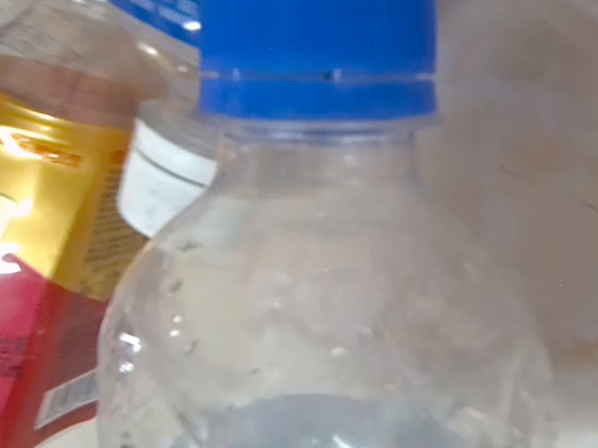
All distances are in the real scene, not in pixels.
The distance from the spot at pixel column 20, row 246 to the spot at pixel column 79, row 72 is 0.04 meters.
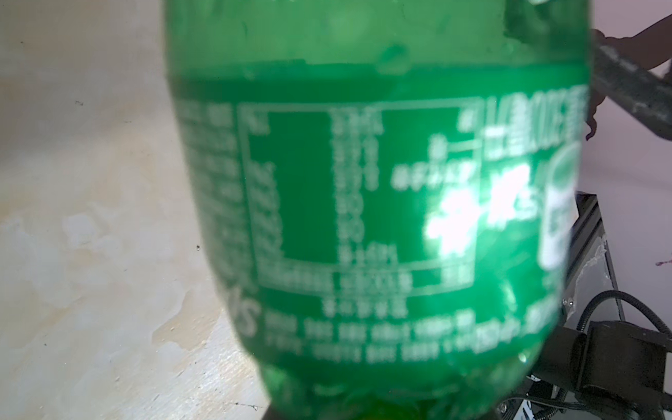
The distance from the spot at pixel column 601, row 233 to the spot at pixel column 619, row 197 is 0.07 meters.
